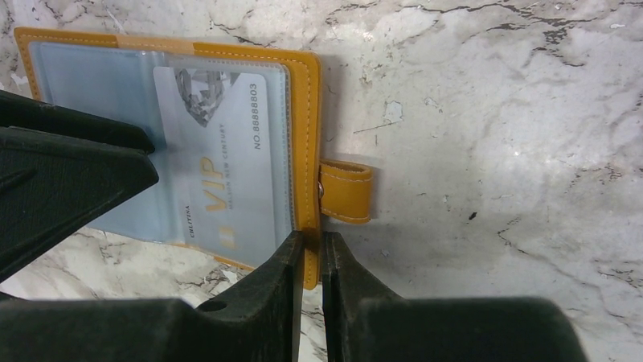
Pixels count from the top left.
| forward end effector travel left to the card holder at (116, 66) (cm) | 5.6 |
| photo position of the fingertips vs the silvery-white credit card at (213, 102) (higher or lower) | lower |
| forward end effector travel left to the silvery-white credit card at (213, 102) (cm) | 3.4 |
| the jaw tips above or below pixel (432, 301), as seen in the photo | above |
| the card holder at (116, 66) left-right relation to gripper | left |
